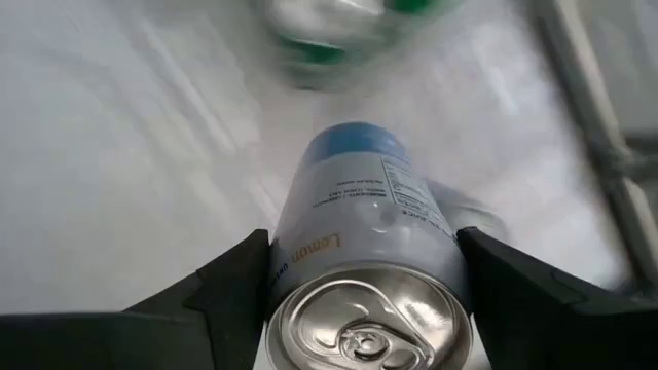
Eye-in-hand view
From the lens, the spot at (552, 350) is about 0.06 metres away.
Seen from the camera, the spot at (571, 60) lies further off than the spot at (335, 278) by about 0.25 metres.
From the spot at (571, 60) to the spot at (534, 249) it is 0.20 metres.
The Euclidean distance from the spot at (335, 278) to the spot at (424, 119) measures 0.28 metres.
